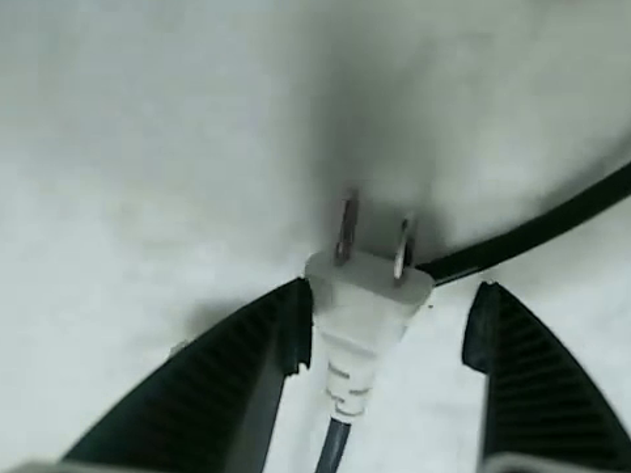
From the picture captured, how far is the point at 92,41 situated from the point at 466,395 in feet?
0.428

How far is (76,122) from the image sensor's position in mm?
138

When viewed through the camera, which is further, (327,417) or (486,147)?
(327,417)

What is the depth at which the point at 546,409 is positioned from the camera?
9.3 centimetres

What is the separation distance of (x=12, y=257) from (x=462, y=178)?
0.386 feet

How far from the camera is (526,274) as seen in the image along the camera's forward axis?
0.145 meters

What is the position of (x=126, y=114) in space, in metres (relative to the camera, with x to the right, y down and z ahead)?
(-0.043, -0.028, 0.136)

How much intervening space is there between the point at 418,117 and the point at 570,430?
2.83 inches

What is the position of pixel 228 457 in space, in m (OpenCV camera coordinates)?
(-0.012, 0.031, 0.086)

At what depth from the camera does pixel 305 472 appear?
7.69 inches

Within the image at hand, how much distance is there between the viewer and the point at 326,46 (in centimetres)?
12.6

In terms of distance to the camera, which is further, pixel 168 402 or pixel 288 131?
pixel 288 131

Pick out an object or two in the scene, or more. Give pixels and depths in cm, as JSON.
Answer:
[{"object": "white two-prong plug", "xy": [364, 302], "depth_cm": 13.0}]

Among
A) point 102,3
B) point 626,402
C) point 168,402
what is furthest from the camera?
point 626,402

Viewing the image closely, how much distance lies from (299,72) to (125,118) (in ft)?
0.137

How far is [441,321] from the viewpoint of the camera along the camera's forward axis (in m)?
0.157

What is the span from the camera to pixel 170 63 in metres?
0.129

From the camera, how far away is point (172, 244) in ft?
0.509
